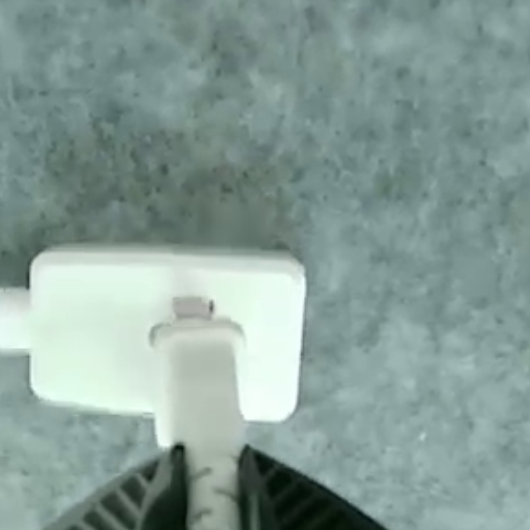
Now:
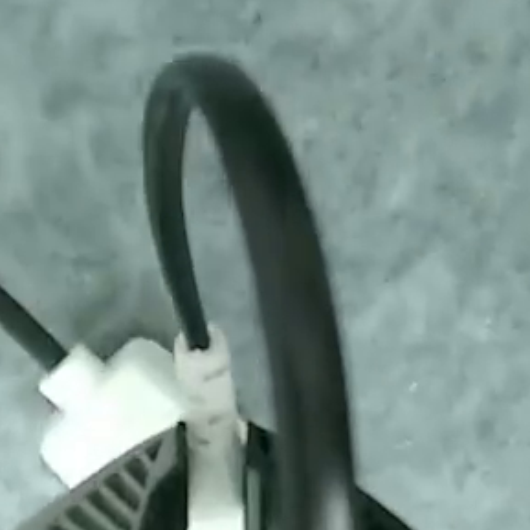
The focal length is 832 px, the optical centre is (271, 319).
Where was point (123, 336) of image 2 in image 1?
hidden
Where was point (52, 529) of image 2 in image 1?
on the gripper
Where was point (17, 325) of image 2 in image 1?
out of view
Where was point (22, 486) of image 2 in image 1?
out of view
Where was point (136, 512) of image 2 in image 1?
on the gripper
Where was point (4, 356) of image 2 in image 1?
out of view
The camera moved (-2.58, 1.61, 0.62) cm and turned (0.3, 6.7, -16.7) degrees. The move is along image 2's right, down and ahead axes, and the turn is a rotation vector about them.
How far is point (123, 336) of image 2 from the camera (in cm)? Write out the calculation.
In image 1: hidden, so can't triangulate
Depth ≈ 15.4 cm
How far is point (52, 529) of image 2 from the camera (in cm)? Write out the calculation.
In image 1: it moves with the camera, so can't triangulate
Depth ≈ 10.3 cm
